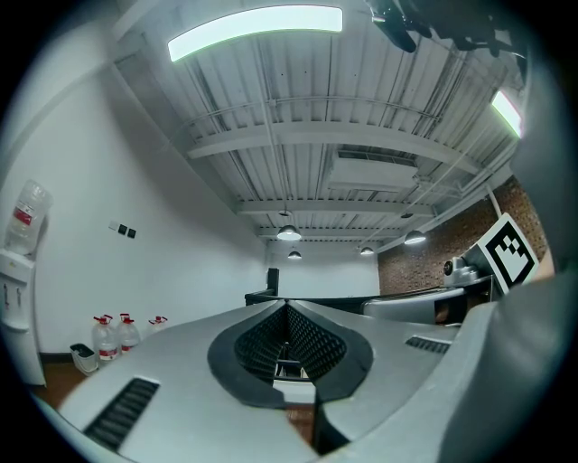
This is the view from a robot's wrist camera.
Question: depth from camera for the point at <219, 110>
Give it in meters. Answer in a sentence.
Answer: It's 1.30 metres away.

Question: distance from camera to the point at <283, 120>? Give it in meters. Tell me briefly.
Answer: Around 1.53 metres.

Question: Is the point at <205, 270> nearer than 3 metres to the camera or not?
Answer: Yes.

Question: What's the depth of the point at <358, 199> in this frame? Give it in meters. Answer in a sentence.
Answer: It's roughly 3.06 metres from the lens.

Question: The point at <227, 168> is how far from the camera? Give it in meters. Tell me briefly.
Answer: Roughly 2.33 metres from the viewpoint.

